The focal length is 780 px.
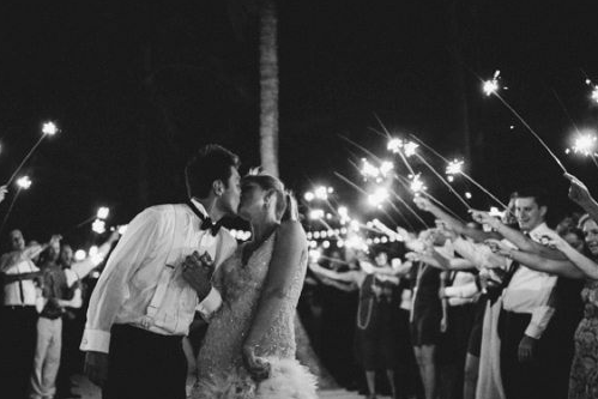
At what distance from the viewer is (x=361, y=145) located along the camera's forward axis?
25.3 metres

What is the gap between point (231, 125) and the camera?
24.0m

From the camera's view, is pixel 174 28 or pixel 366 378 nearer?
pixel 366 378

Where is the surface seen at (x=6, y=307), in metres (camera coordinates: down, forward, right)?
(1.48, 10.41, -4.00)

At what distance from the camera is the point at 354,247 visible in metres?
13.0

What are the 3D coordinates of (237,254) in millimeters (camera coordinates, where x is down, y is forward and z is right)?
(332, 4693, -369)

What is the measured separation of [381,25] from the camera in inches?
819

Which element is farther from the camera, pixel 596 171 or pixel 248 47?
pixel 248 47

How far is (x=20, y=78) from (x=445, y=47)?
1186 cm

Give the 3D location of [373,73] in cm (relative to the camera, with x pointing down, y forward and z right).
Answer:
(-371, 2331, 217)

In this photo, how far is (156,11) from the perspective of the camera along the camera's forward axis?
21976 millimetres

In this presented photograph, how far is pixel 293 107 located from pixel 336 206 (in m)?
3.52

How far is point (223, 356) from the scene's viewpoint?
14.7ft

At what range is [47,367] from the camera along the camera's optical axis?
1173cm

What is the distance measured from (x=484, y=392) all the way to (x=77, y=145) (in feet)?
61.9

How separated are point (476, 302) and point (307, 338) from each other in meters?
4.96

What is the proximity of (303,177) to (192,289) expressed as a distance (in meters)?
21.9

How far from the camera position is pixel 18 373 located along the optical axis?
10.5 meters

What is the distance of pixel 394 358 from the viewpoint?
1232cm

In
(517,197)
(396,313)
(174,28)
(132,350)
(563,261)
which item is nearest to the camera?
(132,350)

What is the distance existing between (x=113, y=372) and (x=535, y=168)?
17583 millimetres

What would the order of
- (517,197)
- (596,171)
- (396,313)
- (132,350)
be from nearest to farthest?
(132,350)
(517,197)
(396,313)
(596,171)
